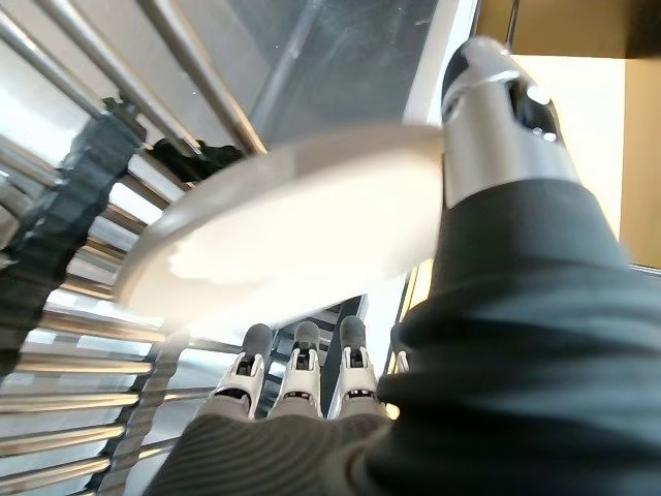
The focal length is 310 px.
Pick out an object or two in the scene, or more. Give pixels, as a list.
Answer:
- plate (280,239)

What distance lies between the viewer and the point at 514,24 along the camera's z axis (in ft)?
1.785

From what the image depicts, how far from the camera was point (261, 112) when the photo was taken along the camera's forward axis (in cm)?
41.0
